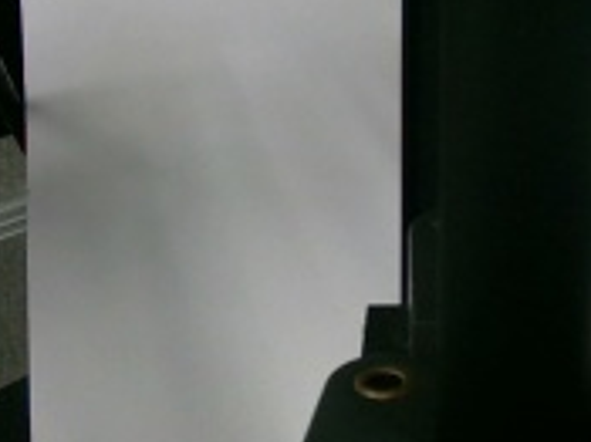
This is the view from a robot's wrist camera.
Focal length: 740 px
(1) need distance point x=555, y=163 to point x=62, y=42
[A] 0.413 m [B] 0.745 m
Solution: A
(2) How far is point x=366, y=163 from where the picture was taken?
[A] 0.446 m [B] 0.684 m [C] 1.049 m [D] 0.291 m
Solution: D
(3) Which is nearer to us in this shot, point x=62, y=42 or point x=477, y=210?
[A] point x=477, y=210 [B] point x=62, y=42
Solution: A
(4) Report the depth value at point x=214, y=237.
[A] 1.391 m [B] 0.282 m [C] 0.480 m [D] 0.817 m
Solution: B
